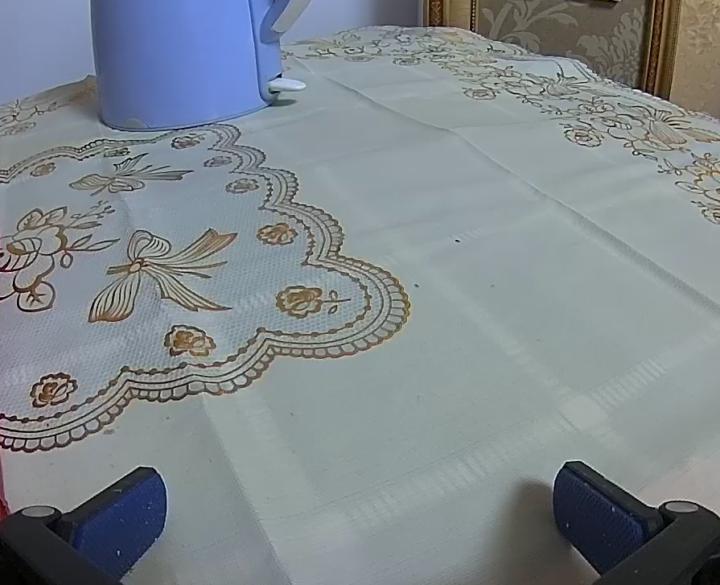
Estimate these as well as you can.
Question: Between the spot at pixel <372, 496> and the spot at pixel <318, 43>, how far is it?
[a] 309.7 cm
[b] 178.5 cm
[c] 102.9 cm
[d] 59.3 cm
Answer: d

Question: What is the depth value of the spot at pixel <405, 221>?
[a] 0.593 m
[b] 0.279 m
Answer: b

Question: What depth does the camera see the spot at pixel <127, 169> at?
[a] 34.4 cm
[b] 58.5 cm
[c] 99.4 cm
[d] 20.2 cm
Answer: a

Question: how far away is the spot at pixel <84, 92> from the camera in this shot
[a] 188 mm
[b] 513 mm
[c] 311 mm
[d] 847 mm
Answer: b

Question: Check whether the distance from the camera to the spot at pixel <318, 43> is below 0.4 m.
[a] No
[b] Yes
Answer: a

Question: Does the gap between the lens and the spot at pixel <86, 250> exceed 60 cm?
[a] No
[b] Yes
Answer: a

